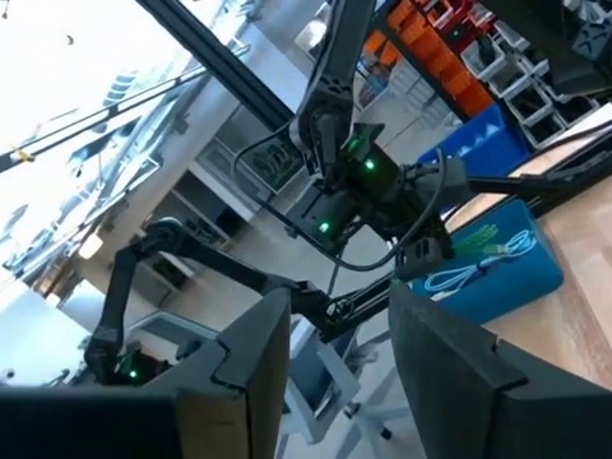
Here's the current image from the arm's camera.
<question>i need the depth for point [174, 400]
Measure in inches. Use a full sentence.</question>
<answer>In camera coordinates, point [174, 400] has a depth of 1.3 inches.</answer>
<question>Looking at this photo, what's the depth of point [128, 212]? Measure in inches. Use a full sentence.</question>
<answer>Relative to the camera, point [128, 212] sits at a depth of 214.2 inches.</answer>
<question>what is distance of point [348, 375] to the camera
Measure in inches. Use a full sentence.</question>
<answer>From the lens, point [348, 375] is about 52.2 inches away.</answer>
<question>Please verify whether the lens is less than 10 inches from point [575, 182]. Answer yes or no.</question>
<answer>No.</answer>
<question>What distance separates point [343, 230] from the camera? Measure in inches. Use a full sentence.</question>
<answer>Along the camera's viewing axis, point [343, 230] is 18.3 inches out.</answer>
